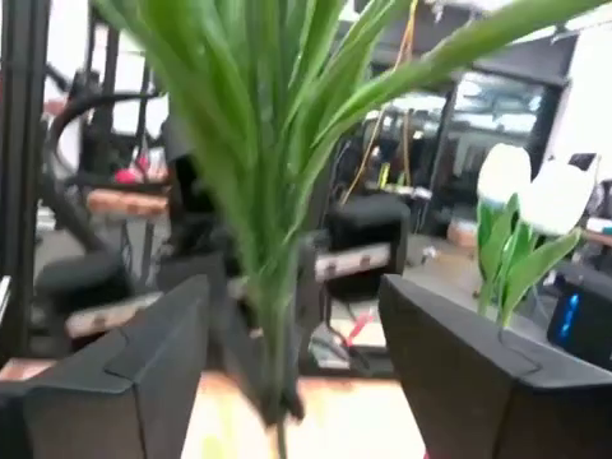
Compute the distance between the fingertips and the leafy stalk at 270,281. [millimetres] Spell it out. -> Twenty-two millimetres.
